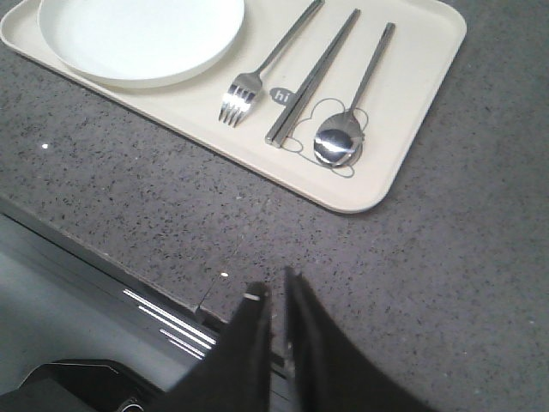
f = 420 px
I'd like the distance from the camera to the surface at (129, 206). 12.5 inches
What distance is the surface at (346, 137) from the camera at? 13.7 inches
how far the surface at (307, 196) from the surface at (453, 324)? 5.2 inches
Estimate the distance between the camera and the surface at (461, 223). 12.7 inches
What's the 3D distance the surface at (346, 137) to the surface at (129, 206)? 7.0 inches
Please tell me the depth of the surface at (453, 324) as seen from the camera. 11.3 inches
